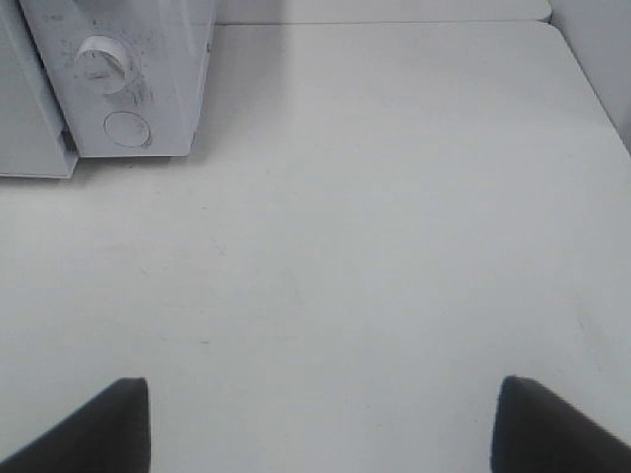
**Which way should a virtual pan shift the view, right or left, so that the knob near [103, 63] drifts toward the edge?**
Right

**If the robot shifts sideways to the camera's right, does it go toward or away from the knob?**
Away from

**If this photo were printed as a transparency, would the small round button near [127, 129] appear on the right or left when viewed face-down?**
Right

